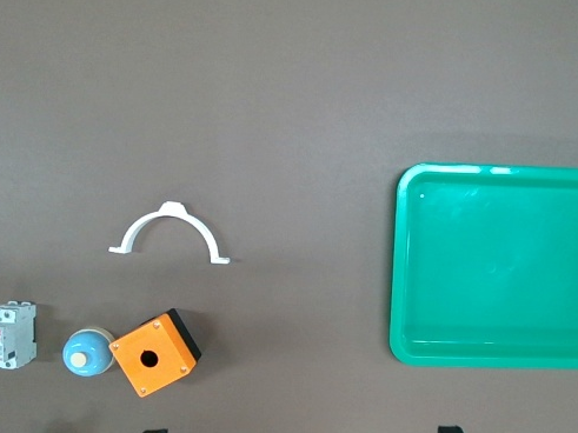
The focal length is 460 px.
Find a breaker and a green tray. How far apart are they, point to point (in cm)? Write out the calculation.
Breaker: at (5, 338), depth ≈ 54.6 cm
Green tray: at (520, 259), depth ≈ 61.3 cm
Offset across the image ≈ 65.7 cm
Depth offset = 61.3 - 54.6 = 6.7 cm
Total distance = sqrt(offset across the image^2 + depth offset^2) = sqrt(65.7^2 + 6.7^2) = 66.0 cm
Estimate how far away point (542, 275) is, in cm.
61.7
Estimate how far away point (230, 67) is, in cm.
56.6
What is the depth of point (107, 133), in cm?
57.3
